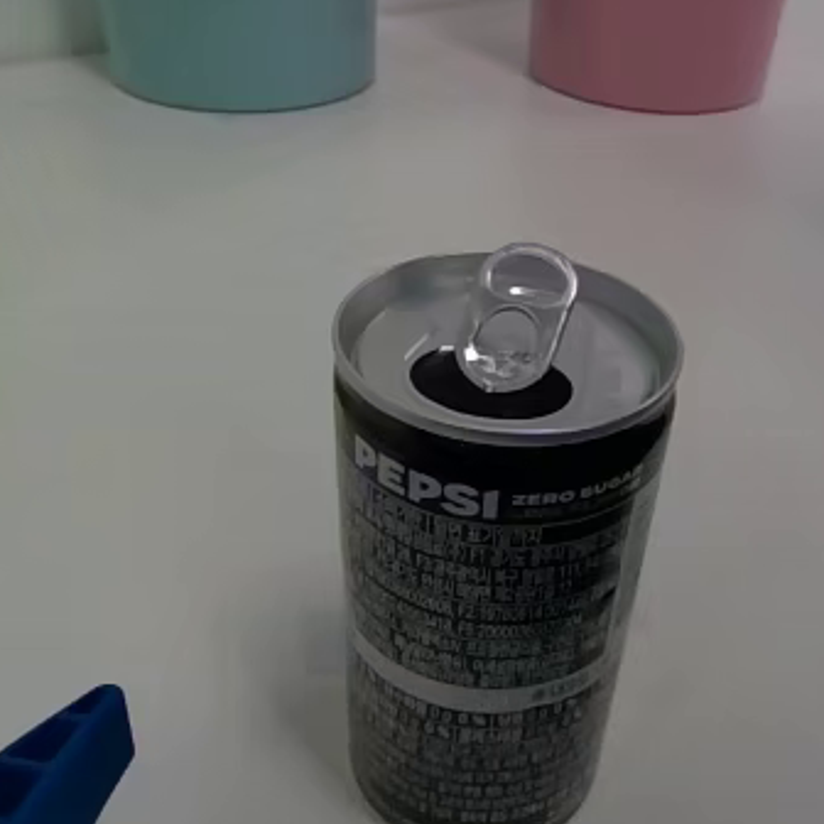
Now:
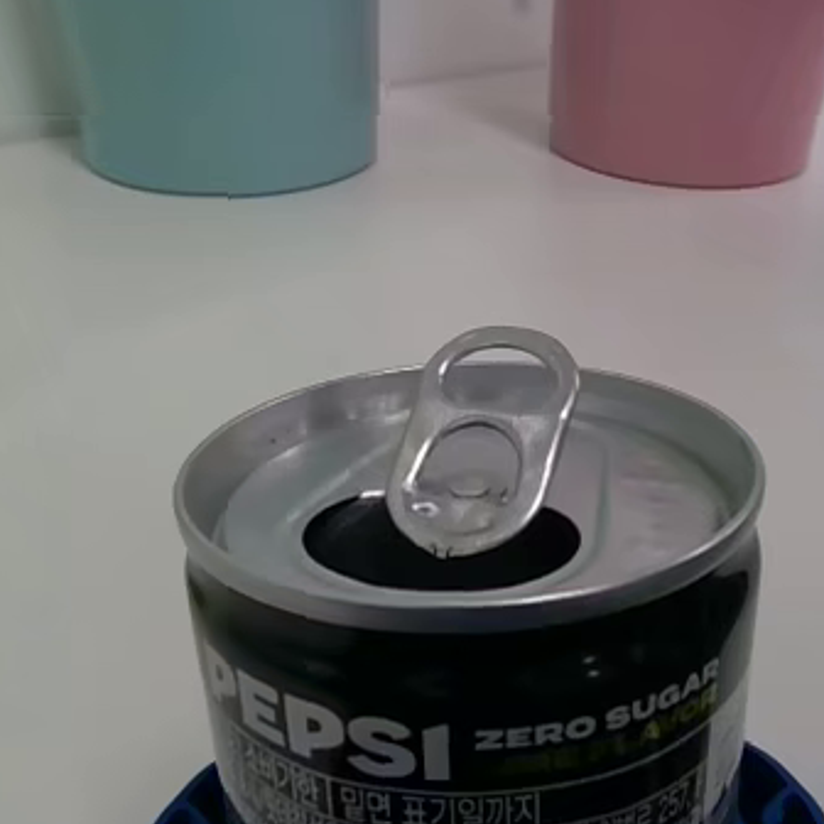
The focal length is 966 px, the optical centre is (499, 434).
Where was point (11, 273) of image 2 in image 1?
[60, 175]
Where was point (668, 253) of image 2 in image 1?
[631, 169]
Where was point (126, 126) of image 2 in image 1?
[152, 47]
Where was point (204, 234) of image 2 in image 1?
[225, 145]
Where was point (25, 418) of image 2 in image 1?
[93, 290]
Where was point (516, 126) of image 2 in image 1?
[501, 54]
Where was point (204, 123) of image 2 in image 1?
[223, 46]
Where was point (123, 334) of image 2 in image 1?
[165, 227]
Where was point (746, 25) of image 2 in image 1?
out of view
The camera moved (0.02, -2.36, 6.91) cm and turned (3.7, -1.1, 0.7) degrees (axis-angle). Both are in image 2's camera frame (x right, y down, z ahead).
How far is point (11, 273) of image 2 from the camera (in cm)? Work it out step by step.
In image 1: (60, 175)
Lens distortion: small
Corrected for the turn = (60, 175) rotated by (-3.7, 1.1, -0.7) degrees = (86, 248)
Parallax in x = 86 − 11 = 75 px
Pixels from centre = 86 − 499 = -413 px
Depth = (focal length × move right − pixels from centre × move ahead) ÷ parallax = (966 × 0.02 − (-413) × 6.91) ÷ 75 = (19.32 − (-2853.83)) ÷ 75 = 2873.15 ÷ 75 = 38.3 cm
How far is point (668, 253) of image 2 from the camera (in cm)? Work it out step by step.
In image 1: (631, 169)
Lens distortion: small
Corrected for the turn = (631, 169) rotated by (-3.7, 1.1, -0.7) degrees = (645, 233)
Parallax in x = 645 − 668 = -23 px
Pixels from centre = 645 − 499 = 146 px
Depth = (focal length × move right − pixels from centre × move ahead) ÷ parallax = (966 × 0.02 − 146 × 6.91) ÷ (-23) = (19.32 − 1008.86) ÷ (-23) = -989.54 ÷ (-23) = 43.0 cm
